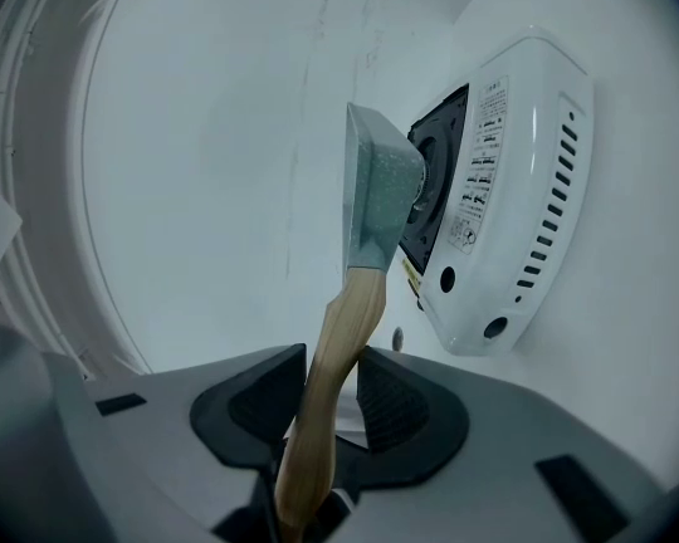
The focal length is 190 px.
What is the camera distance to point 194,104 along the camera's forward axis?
0.311m

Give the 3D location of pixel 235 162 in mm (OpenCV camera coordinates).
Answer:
(-256, -266, 386)

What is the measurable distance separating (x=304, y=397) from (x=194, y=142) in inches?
23.99

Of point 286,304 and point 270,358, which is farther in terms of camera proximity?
point 286,304

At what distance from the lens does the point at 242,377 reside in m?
0.064

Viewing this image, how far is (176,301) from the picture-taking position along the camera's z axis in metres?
0.615

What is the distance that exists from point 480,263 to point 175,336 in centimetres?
113.1

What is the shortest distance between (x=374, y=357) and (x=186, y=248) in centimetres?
65.8

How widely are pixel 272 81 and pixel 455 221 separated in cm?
48.6

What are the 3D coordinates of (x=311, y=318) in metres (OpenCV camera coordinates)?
(-0.087, 0.148, 0.584)

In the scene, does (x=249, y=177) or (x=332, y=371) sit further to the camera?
(x=249, y=177)

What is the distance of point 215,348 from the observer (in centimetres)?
71.5

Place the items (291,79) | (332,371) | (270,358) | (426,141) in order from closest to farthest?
(270,358)
(332,371)
(426,141)
(291,79)

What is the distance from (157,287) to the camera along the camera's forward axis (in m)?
0.594

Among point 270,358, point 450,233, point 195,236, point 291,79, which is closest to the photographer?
point 270,358

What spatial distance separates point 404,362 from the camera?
85 mm

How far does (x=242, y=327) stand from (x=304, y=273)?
0.345m

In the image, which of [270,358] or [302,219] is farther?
[302,219]

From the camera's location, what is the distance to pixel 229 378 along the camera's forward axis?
0.200 ft

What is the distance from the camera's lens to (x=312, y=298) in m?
0.550

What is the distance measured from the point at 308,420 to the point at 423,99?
541 millimetres

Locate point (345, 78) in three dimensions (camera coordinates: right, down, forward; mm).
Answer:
(17, -413, 292)

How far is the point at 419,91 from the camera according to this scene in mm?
292
